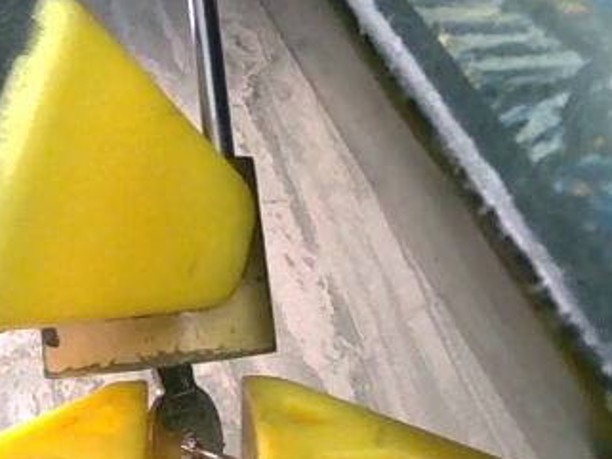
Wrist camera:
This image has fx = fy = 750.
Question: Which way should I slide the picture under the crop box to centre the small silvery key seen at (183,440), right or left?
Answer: right

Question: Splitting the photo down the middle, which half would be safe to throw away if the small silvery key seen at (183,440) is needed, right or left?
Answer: right

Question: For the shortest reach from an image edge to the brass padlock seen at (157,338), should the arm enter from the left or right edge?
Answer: left

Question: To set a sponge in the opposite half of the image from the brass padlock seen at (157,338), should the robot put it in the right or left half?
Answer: right

